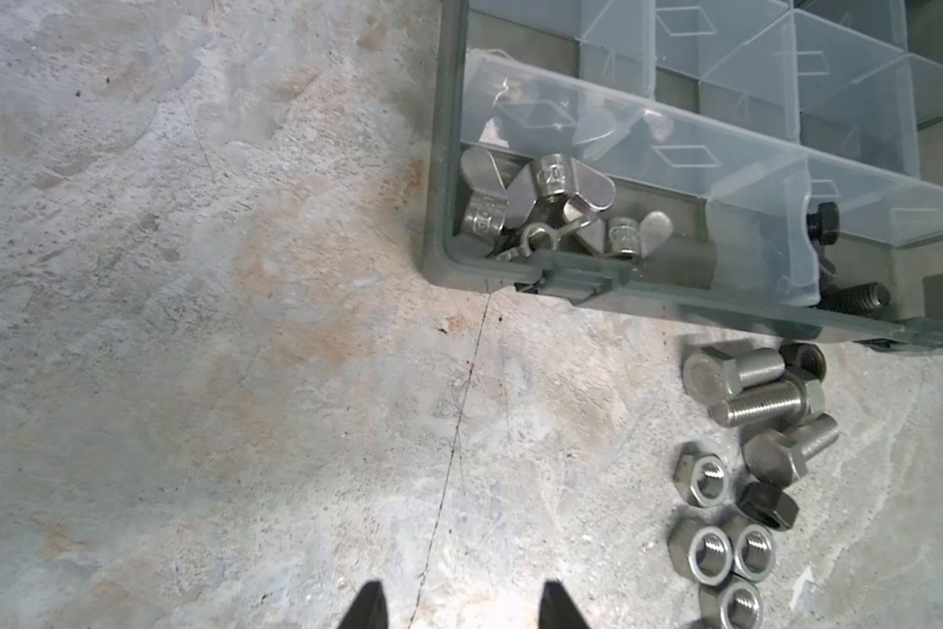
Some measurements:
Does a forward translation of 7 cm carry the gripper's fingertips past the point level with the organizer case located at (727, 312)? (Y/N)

N

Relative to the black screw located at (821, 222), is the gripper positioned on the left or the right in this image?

left

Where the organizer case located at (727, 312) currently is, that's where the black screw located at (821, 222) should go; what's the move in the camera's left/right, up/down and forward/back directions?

7.0 cm to the left; 4.2 cm down; 4.5 cm back

